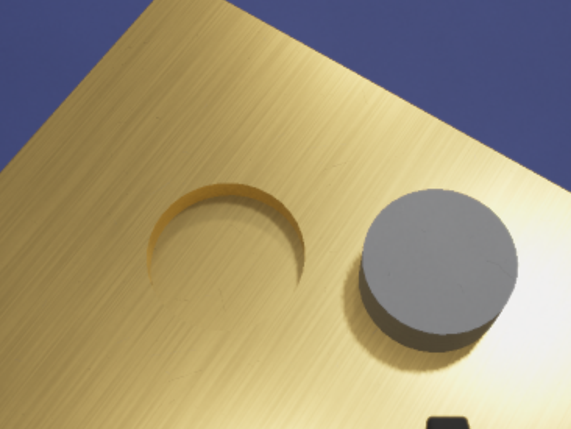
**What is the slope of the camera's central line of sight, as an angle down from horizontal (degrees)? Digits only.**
66

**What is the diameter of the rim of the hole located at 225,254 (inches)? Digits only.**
1.3

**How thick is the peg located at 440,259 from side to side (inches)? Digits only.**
1.2

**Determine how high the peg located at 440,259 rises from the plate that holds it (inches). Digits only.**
0.5

